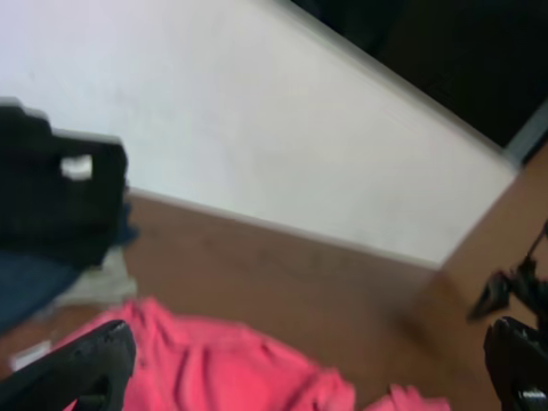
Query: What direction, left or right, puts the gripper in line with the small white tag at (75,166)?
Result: Left.
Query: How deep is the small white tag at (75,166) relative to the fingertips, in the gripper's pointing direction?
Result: Around 30.6 centimetres.
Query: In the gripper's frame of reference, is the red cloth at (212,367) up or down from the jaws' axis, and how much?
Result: 26.2 centimetres down.
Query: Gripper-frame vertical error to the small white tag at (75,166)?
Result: 6.4 centimetres down.
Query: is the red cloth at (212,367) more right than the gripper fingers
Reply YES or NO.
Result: NO.
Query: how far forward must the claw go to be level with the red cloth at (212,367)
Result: Around 21.3 centimetres.
